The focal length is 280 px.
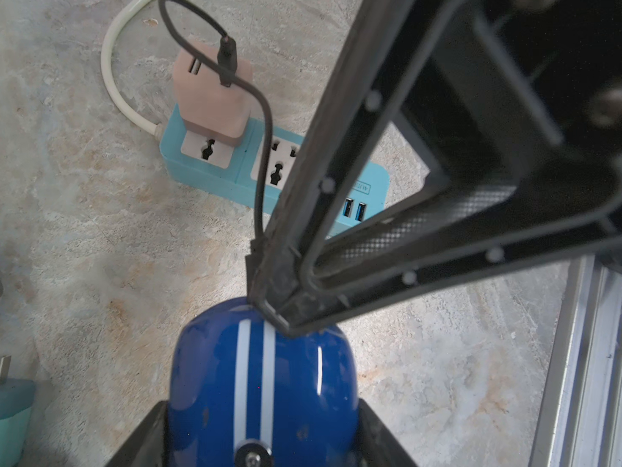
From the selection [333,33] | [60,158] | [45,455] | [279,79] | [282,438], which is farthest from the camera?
[333,33]

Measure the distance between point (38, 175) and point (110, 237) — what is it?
0.218ft

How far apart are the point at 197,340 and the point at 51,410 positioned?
171mm

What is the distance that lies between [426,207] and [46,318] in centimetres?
22.3

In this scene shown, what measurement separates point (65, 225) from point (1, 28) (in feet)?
0.515

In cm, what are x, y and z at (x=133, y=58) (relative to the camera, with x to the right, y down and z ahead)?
(-14.2, -13.0, 21.2)

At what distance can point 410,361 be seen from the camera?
0.224 meters

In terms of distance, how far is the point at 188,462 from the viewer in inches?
2.38

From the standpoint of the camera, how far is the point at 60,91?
7.49 inches

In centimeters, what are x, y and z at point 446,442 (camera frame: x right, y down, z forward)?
(9.5, 14.2, 21.8)

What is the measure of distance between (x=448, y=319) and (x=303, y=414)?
0.204 m

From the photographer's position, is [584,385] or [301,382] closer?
[301,382]

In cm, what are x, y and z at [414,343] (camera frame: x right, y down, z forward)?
(7.6, 7.9, 22.8)

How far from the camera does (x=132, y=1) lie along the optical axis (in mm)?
215

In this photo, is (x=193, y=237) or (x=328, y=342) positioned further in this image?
(x=193, y=237)

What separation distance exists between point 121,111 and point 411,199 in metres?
0.221

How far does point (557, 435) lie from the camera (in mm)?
240

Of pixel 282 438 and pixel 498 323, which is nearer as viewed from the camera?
pixel 282 438

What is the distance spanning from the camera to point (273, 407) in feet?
0.215

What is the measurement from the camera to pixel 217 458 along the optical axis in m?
0.061

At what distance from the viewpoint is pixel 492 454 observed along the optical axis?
22.6 centimetres

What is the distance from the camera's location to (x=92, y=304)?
0.167m

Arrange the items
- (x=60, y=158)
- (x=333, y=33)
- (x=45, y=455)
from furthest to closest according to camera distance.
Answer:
(x=333, y=33) → (x=60, y=158) → (x=45, y=455)
